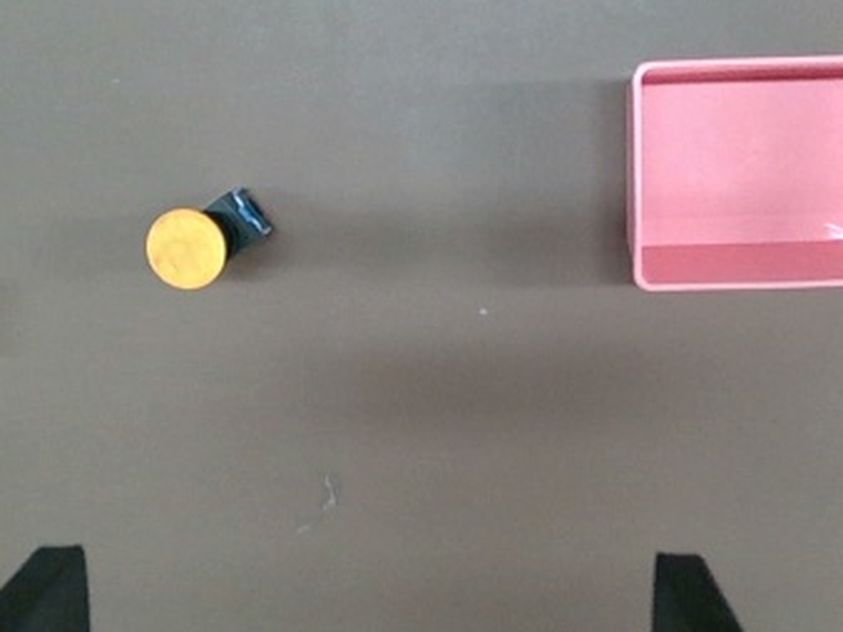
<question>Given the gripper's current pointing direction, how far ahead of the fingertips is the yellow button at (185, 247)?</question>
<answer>297 mm</answer>
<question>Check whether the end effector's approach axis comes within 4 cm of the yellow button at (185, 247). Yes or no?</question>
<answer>no</answer>
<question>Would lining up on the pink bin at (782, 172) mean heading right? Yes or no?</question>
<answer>yes</answer>
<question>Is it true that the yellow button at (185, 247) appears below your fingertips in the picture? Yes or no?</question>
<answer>no</answer>
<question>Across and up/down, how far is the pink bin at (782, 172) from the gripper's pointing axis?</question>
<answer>right 197 mm, up 48 mm</answer>
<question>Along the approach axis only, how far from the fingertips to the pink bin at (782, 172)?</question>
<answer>361 mm</answer>
